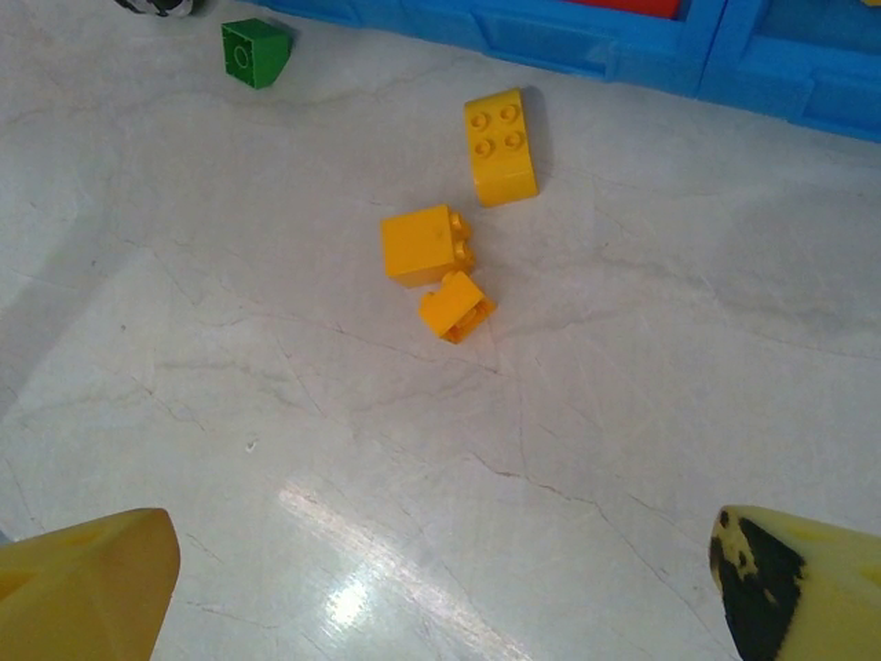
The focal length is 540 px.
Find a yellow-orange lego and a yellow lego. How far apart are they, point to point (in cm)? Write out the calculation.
Yellow-orange lego: at (454, 310), depth ≈ 27.0 cm
Yellow lego: at (503, 171), depth ≈ 28.4 cm
Offset across the image ≈ 7.8 cm
Depth offset = 28.4 - 27.0 = 1.4 cm
Total distance = √(offset across the image² + depth offset²) = √(7.8² + 1.4²) = 7.9 cm
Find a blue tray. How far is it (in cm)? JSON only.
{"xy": [800, 61], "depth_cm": 21.2}
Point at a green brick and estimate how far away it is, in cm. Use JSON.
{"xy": [258, 47], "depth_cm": 34.0}
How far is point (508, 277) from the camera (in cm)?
29.5
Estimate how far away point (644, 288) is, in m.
0.272
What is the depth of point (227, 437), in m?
0.340
